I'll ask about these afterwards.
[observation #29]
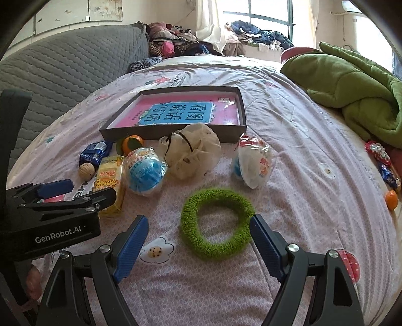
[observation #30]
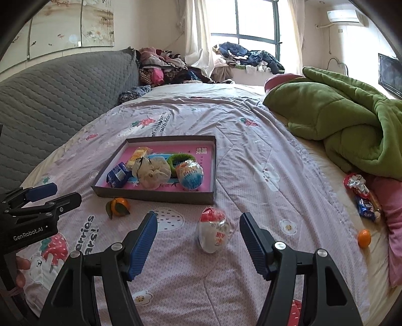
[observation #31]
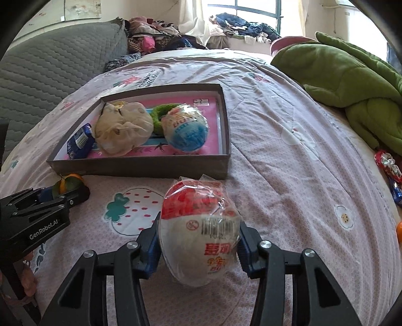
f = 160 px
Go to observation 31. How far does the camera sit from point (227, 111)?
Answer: The scene depth at point (227, 111) is 200 millimeters.
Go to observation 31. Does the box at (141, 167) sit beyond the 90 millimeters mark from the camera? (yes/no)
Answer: yes
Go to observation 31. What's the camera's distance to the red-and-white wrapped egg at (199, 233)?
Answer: The red-and-white wrapped egg at (199, 233) sits 72 millimeters from the camera.
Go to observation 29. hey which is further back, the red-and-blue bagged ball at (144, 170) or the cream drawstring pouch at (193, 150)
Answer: Checking the red-and-blue bagged ball at (144, 170) against the cream drawstring pouch at (193, 150), the farther from the camera turns out to be the cream drawstring pouch.
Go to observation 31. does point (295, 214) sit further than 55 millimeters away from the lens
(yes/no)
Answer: yes
